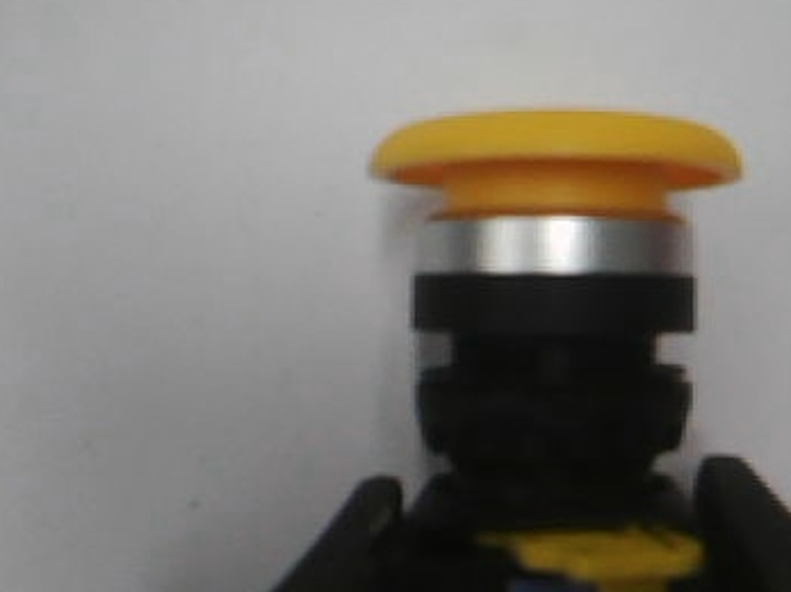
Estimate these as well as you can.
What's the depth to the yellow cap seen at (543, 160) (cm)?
about 10.1 centimeters
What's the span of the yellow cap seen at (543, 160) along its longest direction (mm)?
about 36 millimeters
